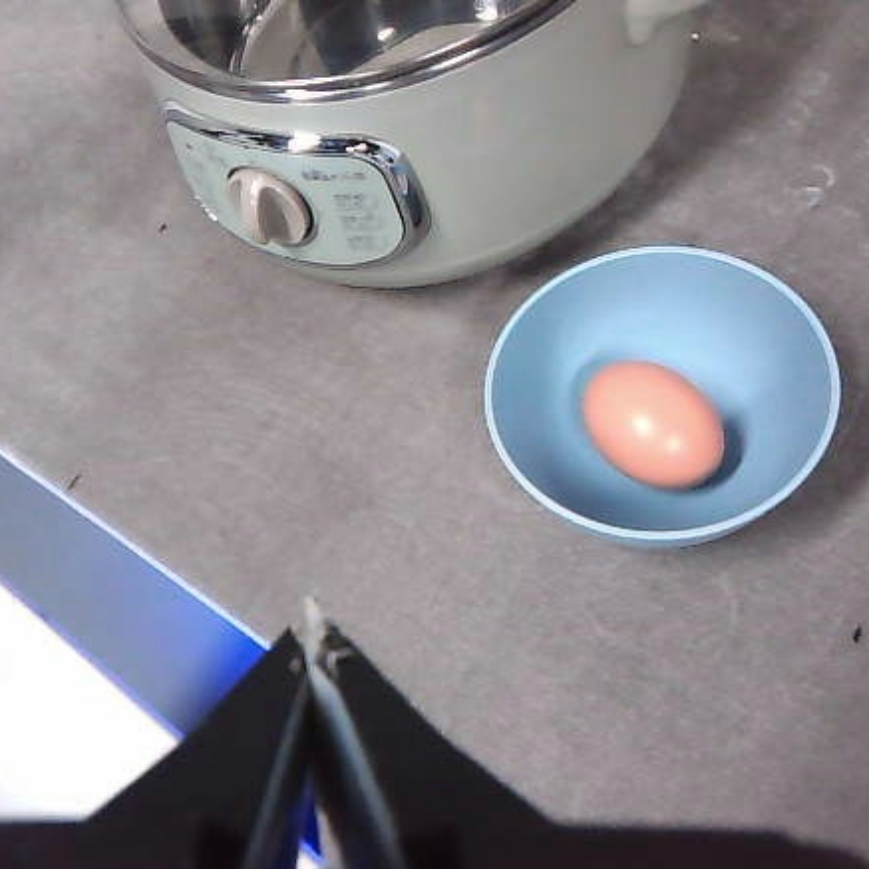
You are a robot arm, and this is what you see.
### Would a 10 cm slot accommodate the egg widthwise?
a. Yes
b. No
a

### How much distance separates the camera from the plate?
a. 36.6 cm
b. 18.9 cm
a

